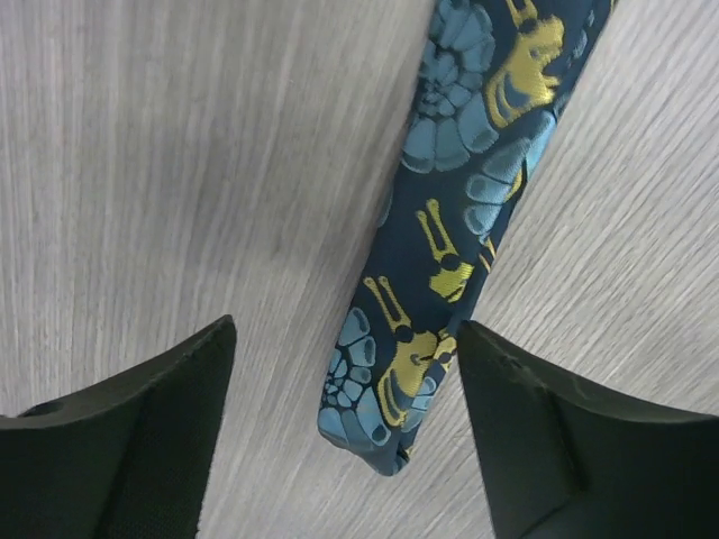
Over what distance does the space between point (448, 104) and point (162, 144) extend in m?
0.093

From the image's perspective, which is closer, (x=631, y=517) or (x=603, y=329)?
(x=631, y=517)

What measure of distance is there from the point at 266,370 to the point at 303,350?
2.1 centimetres

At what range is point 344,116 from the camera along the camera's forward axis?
0.443ft

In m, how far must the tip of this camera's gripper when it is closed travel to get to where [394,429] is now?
0.041

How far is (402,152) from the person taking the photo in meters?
0.134

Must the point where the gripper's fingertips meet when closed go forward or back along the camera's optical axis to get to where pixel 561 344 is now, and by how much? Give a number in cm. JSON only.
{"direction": "forward", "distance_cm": 2.3}

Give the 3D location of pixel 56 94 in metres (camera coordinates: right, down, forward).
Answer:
(-0.097, -0.057, 0.139)

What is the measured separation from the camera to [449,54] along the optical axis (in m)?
0.117

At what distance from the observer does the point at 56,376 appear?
208mm

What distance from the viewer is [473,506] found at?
0.232 m

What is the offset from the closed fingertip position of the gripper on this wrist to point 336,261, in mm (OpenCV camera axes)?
(-5, -22, 13)

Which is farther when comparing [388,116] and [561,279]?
[561,279]

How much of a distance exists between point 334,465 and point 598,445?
7.13 inches

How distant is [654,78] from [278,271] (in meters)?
0.133

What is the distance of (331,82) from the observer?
0.130 m

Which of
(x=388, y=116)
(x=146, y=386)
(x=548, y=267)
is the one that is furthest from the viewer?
(x=548, y=267)

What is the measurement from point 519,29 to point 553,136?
0.117 ft

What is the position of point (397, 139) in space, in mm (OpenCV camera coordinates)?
(11, -41, 137)

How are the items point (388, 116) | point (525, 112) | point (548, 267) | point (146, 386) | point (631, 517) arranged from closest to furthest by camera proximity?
point (631, 517) → point (146, 386) → point (525, 112) → point (388, 116) → point (548, 267)

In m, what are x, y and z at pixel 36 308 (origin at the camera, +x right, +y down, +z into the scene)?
(-0.139, 0.016, 0.187)

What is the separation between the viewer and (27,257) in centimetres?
17.3

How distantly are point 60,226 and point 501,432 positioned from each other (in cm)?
16.8

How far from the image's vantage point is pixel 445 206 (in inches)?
4.98

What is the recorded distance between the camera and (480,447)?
12.5 cm

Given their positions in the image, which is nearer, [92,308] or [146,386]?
[146,386]

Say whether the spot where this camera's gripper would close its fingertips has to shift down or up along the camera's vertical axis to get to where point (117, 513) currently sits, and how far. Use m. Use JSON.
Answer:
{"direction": "down", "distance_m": 0.022}
